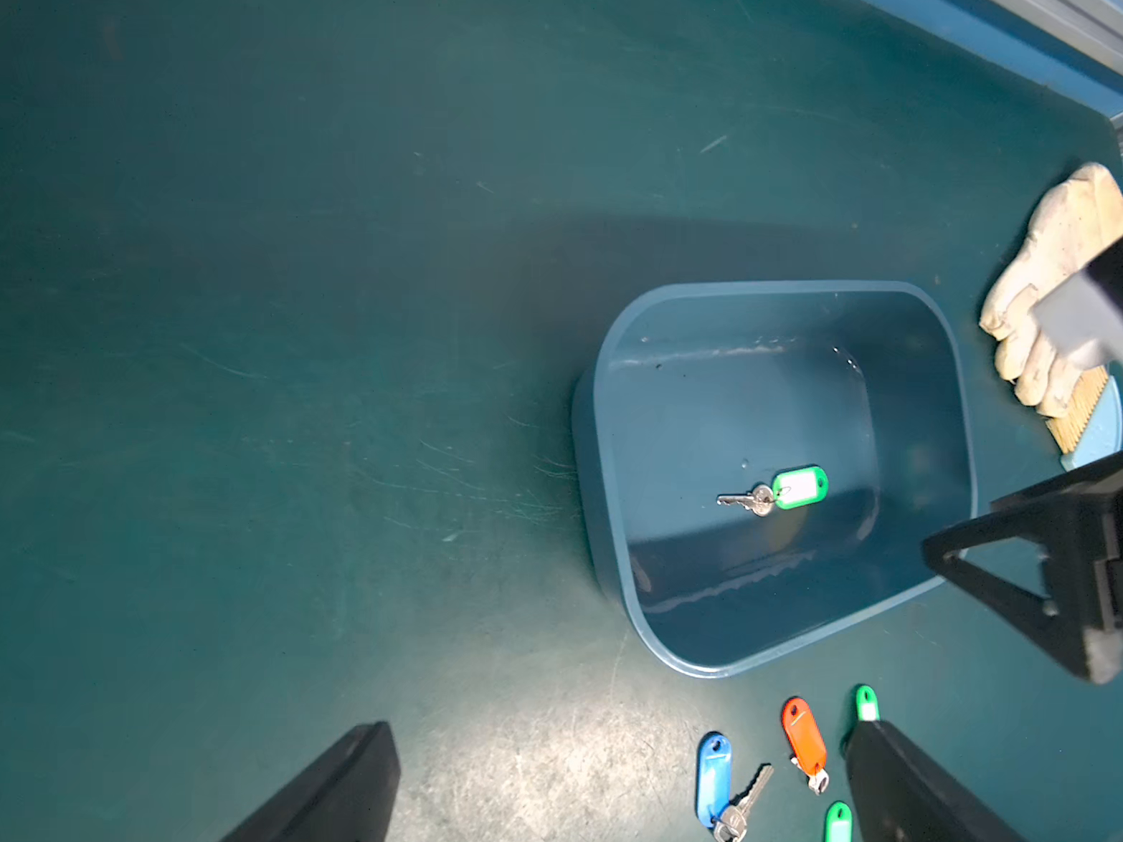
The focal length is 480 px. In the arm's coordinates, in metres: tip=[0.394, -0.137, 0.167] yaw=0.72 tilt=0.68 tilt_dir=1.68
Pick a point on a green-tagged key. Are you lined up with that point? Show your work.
Green-tagged key: at (800, 486)
Spot straight below the gripper: (490, 577)
Offset right in the picture ~ 0.194 m
Offset up in the picture ~ 0.040 m
Picture right, in the arm's axes = (cos(yaw), sin(yaw)) = (cos(0.72), sin(0.72)) = (0.752, 0.659)
Picture up, in the arm's axes = (-sin(yaw), cos(yaw)) = (-0.659, 0.752)
Move = offset right * picture right + offset up * picture up = 0.194 * (0.752, 0.659) + 0.040 * (-0.659, 0.752) = (0.120, 0.158) m
Target = tip + move = (0.394, -0.137) + (0.120, 0.158) = (0.514, 0.021) m
Length of the move = sqrt(0.120**2 + 0.158**2) = 0.198 m
Lined up (within 0.02 m)? 0.198 >= 0.02, so no
